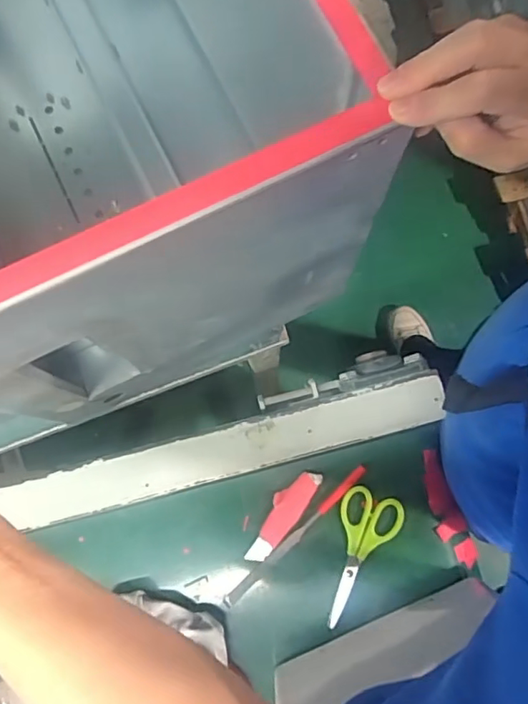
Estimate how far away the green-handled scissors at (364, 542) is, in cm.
53.5
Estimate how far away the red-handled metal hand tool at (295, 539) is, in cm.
53.3
